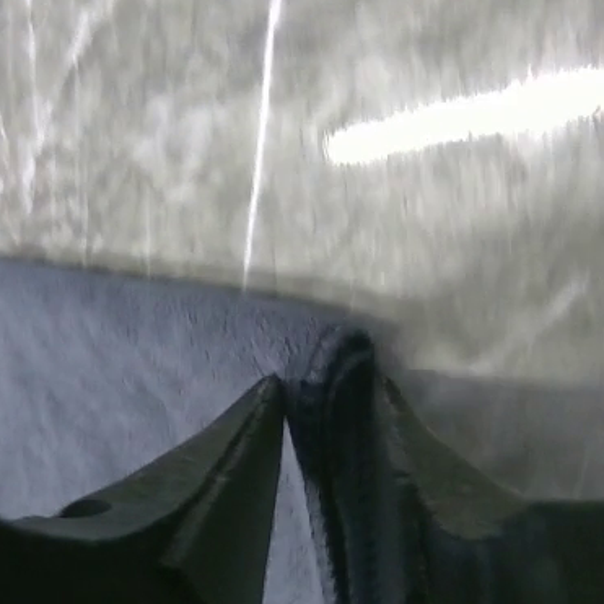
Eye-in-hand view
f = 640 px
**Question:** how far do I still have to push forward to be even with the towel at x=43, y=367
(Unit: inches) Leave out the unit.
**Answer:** 2.0

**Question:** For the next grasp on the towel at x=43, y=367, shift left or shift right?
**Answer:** left

